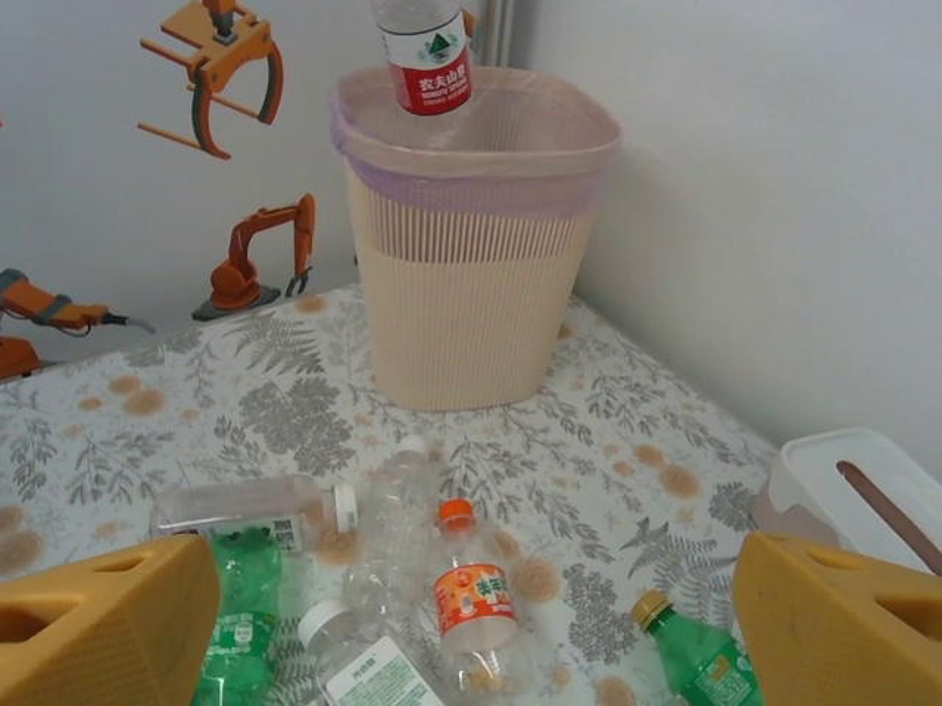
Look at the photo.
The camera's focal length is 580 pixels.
Suppose something hits the orange-label bottle at (468, 592) on the side opposite the green bottle at (708, 668). Does the orange-label bottle at (468, 592) move left or right in the image? Answer: right
If the yellow cap at (649, 606) is dragged toward the orange-label bottle at (468, 592), which side of the yellow cap at (649, 606) leads, right or left? Answer: left
